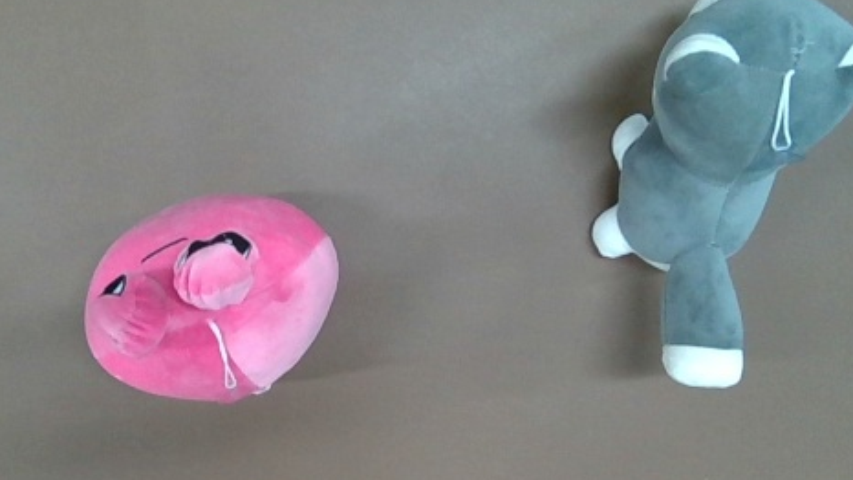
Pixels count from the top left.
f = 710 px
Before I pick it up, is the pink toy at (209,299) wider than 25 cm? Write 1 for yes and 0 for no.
0
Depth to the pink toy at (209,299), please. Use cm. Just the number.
41.1
